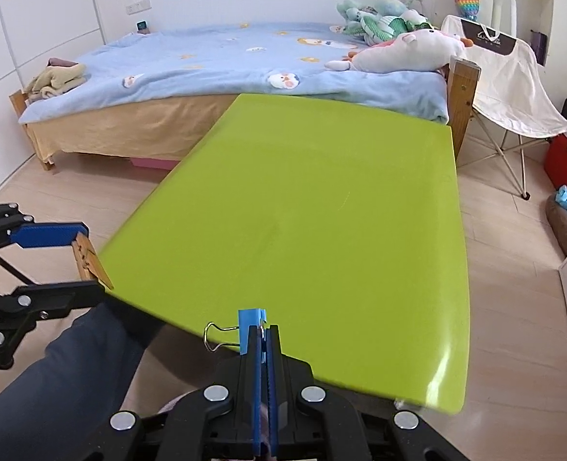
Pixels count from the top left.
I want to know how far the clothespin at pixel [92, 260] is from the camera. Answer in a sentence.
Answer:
From the lens, the clothespin at pixel [92, 260] is about 159 millimetres away.
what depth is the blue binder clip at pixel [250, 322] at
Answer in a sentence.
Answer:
The camera sees the blue binder clip at pixel [250, 322] at a depth of 127 millimetres.
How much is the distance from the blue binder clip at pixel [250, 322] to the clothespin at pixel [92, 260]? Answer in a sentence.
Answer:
Taking depth into account, the blue binder clip at pixel [250, 322] and the clothespin at pixel [92, 260] are 112 millimetres apart.
